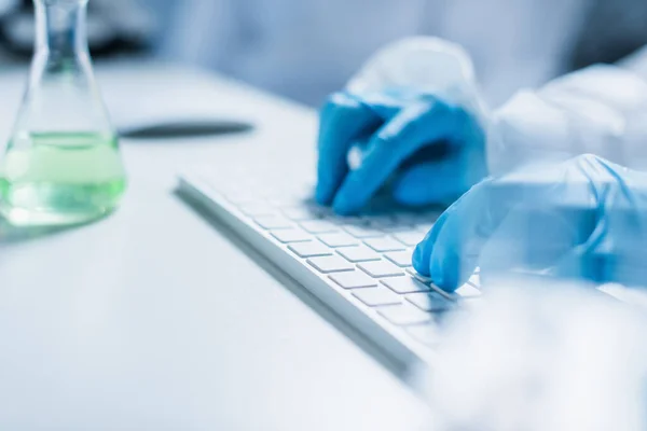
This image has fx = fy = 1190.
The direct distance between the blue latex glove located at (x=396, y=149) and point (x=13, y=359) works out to 24.2 cm.
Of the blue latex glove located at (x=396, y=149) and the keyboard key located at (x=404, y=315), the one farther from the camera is the blue latex glove.
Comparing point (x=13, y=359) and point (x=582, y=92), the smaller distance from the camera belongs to point (x=13, y=359).
